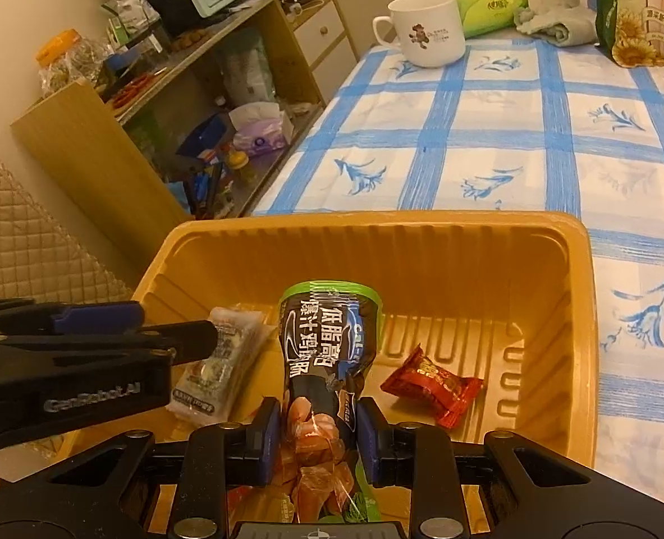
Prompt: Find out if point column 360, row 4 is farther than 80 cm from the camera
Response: Yes.

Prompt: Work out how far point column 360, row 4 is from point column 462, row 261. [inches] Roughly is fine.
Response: Approx. 49 in.

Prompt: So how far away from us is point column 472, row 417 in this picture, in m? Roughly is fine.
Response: Approx. 0.20 m.

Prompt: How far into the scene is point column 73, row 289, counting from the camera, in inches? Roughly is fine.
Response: Approx. 29 in.

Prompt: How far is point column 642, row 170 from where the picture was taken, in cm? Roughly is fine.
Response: Approx. 27 cm.

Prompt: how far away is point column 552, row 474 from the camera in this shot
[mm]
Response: Approx. 69 mm.

